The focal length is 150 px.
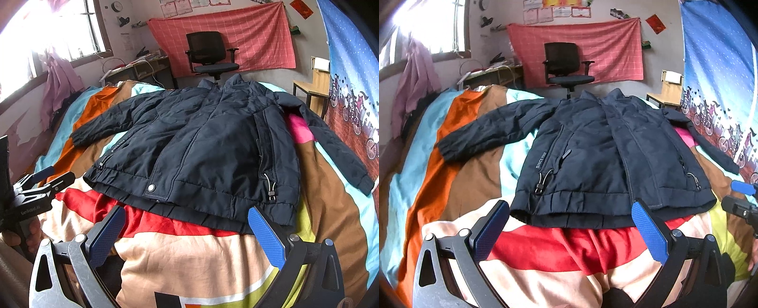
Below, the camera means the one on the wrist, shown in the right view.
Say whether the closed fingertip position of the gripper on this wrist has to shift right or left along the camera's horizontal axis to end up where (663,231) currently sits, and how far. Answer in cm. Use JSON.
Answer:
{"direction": "right", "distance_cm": 5.6}

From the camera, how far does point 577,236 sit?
205mm

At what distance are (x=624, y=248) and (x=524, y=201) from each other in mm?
174

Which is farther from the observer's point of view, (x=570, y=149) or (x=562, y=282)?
(x=570, y=149)

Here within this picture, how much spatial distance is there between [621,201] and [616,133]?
208 millimetres

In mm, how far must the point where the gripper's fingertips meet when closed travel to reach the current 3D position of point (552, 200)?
94

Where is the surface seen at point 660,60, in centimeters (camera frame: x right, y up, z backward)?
(150.8, 162.8, -163.7)

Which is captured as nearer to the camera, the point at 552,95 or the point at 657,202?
the point at 657,202

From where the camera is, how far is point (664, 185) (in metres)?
0.223

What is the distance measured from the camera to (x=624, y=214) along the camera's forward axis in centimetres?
21.2

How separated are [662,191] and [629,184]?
66 millimetres

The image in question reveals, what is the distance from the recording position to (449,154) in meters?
0.336

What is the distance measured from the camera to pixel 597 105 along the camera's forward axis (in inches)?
21.75

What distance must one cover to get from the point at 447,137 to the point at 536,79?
1.714 metres

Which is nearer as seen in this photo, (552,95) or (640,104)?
(640,104)

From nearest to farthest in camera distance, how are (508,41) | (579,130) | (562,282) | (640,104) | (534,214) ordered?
1. (562,282)
2. (534,214)
3. (579,130)
4. (640,104)
5. (508,41)

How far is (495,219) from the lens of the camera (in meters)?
0.082

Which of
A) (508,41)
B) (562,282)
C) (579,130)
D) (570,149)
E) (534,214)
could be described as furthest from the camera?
(508,41)

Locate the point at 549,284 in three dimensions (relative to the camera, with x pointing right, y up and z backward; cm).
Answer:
(-2.2, -14.8, -12.6)

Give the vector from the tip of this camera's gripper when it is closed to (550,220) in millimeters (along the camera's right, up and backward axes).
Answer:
(-28, -62, -83)

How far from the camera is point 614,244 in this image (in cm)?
19.2

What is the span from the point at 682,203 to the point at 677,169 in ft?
0.250

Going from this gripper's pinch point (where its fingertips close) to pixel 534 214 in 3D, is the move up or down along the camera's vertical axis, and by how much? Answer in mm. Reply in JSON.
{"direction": "down", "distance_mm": 49}

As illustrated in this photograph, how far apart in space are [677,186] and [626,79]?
2.198 meters

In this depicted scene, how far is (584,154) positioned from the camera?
0.282 metres

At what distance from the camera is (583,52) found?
1600mm

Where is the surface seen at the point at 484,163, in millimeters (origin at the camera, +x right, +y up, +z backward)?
(-231, -12, -354)
